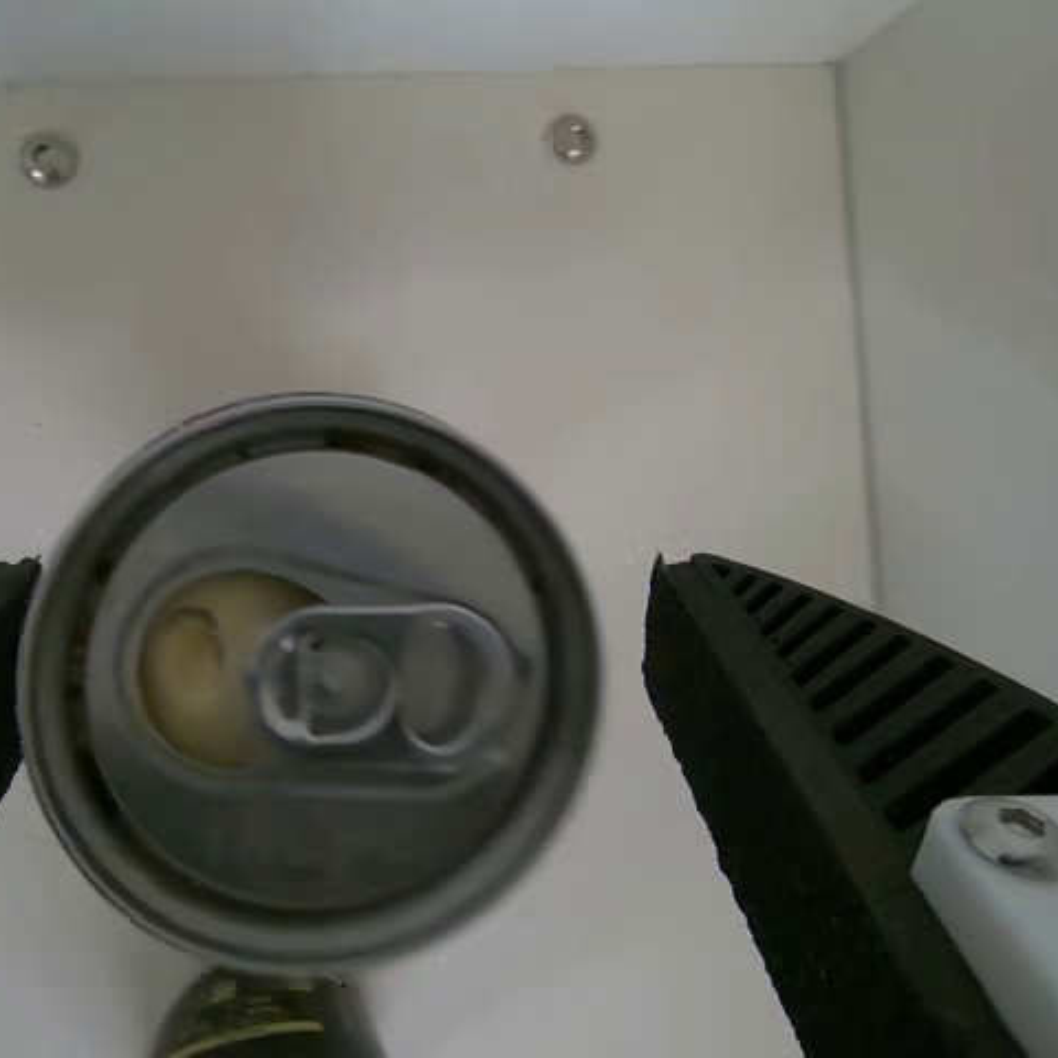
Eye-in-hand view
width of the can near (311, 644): 5.4 cm.
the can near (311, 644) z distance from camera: 8.0 cm.
